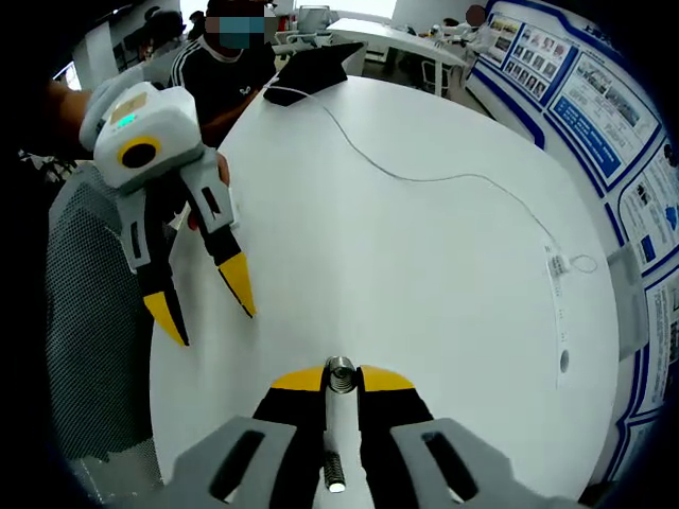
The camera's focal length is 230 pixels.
Q1. Distance from camera: which is greater, the spot at pixel column 191, row 237 or the spot at pixel column 216, row 164?
A1. the spot at pixel column 191, row 237

Q2. The spot at pixel column 219, row 198 closer than the spot at pixel column 327, row 176? (Y/N)
A2. Y

Q3. Distance of the spot at pixel column 361, row 328 from the lens in inches?
A3. 8.1 inches

Q4. How far from the camera would you say the spot at pixel column 423, row 102 is in inches?
A4. 16.8 inches

